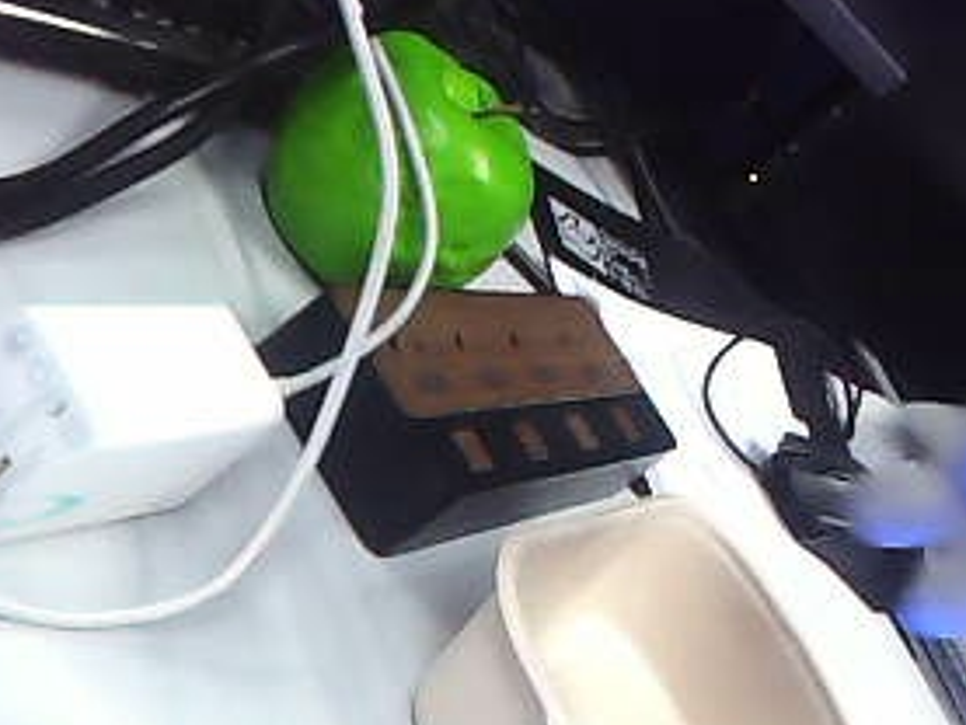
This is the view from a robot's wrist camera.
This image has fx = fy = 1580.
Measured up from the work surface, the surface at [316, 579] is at 0.0 cm.
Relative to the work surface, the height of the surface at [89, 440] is 3.9 cm.
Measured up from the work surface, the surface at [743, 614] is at 3.5 cm.
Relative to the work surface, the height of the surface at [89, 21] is 2.5 cm.
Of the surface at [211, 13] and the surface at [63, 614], the surface at [63, 614] is lower.
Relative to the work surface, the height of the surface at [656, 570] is 2.4 cm.
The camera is 21.3 cm above the work surface.
